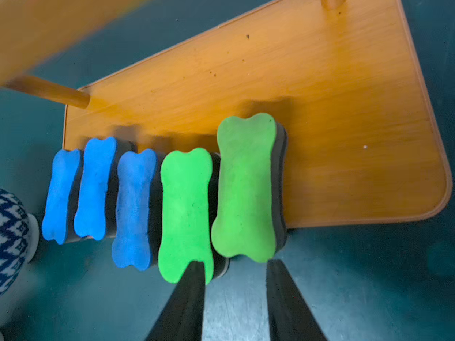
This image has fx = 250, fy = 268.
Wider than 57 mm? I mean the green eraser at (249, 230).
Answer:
no
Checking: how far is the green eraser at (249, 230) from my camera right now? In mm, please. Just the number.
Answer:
118
